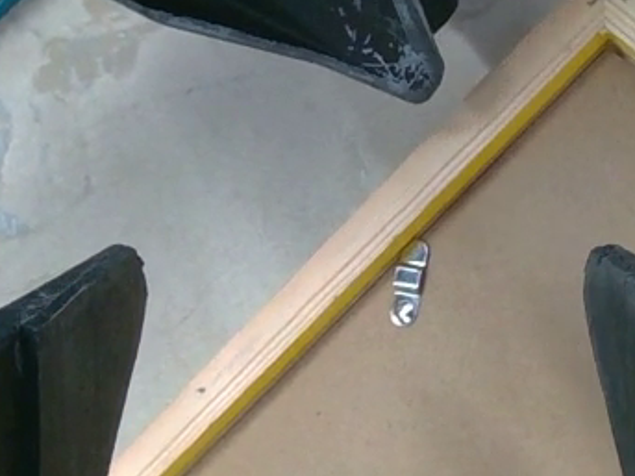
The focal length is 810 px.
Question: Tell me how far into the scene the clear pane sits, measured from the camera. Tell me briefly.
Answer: I can't answer that: there isn't a clear pane in the photo.

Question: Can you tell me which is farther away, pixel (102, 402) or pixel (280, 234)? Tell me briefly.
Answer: Of the two, pixel (102, 402) and pixel (280, 234), the farther is pixel (280, 234).

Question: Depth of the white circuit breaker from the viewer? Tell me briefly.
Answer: I can't tell, because I don't see any white circuit breaker.

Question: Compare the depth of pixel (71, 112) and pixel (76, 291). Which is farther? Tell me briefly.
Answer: Of the pair pixel (71, 112) and pixel (76, 291), the one farther out is pixel (71, 112).

